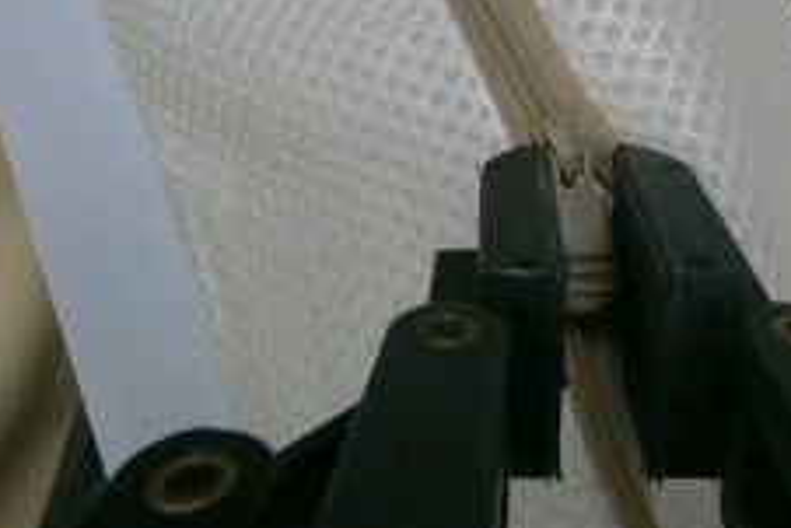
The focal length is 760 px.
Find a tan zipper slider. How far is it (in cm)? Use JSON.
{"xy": [582, 204], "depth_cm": 9.5}
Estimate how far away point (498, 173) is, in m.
0.092
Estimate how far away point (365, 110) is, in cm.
10.8
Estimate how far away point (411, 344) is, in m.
0.067
